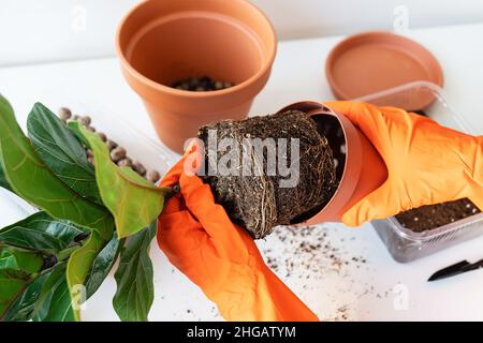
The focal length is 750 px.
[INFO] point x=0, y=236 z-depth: 67.9 centimeters.
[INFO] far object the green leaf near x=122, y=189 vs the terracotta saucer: The terracotta saucer.
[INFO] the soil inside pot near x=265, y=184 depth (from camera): 65.9 centimeters.
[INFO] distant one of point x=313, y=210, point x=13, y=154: Point x=313, y=210.
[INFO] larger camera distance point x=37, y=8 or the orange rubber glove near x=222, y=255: Point x=37, y=8.
